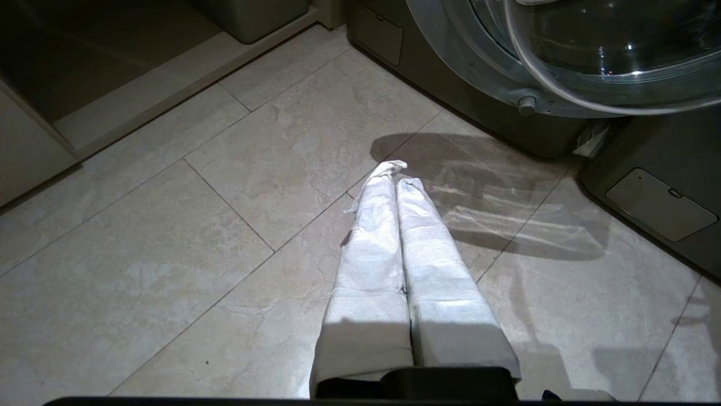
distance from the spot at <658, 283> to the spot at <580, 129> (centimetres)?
36.2cm.
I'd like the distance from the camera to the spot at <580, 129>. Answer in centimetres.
82.4cm.
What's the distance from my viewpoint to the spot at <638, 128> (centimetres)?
69.9cm.
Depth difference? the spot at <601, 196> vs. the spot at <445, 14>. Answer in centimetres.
33.7cm.
